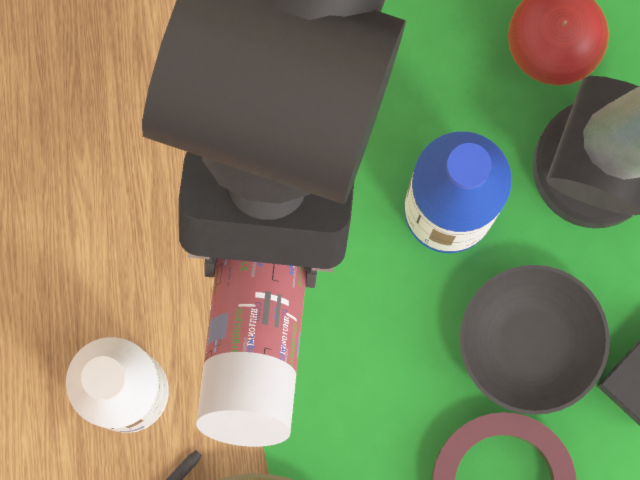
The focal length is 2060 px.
**Question:** How far is the spot at pixel (582, 28) from where the picture was taken? Give it in metres. Reply in plain English.
**Answer:** About 1.6 meters.

**Question:** How far is the bowl at (534, 339) from where the picture was taken? Give it in metres. Reply in plain English.
**Answer:** About 1.6 meters.

**Question:** How far is the bottle at (456, 191) from where the picture was taken? Give it in metres. Reply in plain English.
**Answer:** About 1.4 meters.

**Question:** How far is the spot at pixel (182, 287) from where the picture was taken? Give it in metres. Reply in plain English.
**Answer:** About 1.6 meters.

**Question:** How far is the spot at pixel (150, 419) from where the picture was taken? Give it in metres. Reply in plain English.
**Answer:** About 1.6 meters.

